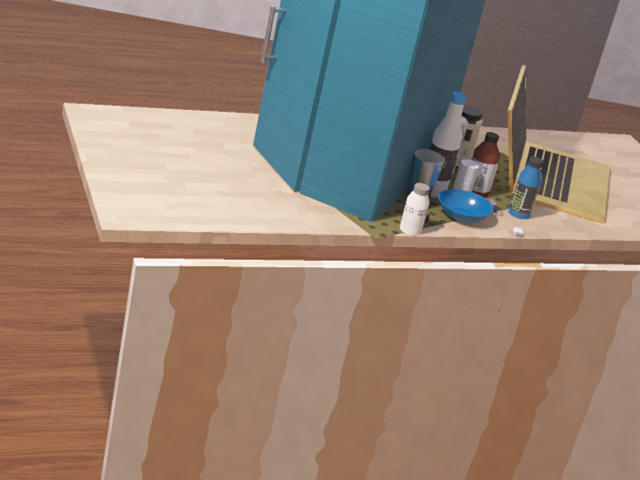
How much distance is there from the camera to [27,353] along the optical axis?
343.6 centimetres

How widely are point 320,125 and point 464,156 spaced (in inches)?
18.58

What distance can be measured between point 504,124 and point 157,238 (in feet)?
7.714

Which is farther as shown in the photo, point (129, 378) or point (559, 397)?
point (559, 397)

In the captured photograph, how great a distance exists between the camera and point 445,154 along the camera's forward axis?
104.19 inches

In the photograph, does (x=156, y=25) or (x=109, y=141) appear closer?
(x=109, y=141)

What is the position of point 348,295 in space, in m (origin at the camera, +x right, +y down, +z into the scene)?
(0.049, 0.095, 2.141)

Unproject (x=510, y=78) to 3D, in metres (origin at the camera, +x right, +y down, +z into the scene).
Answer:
(0.666, -0.565, 4.354)

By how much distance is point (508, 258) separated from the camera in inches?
177.00

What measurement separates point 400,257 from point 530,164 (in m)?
1.721

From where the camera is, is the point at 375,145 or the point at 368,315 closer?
the point at 368,315

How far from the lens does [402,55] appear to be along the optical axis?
237.0cm

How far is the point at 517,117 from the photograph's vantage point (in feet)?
9.231

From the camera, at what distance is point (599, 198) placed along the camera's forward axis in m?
2.837

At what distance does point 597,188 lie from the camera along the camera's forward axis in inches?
113.52

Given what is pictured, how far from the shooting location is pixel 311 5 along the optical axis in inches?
96.91

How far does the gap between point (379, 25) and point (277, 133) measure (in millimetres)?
377

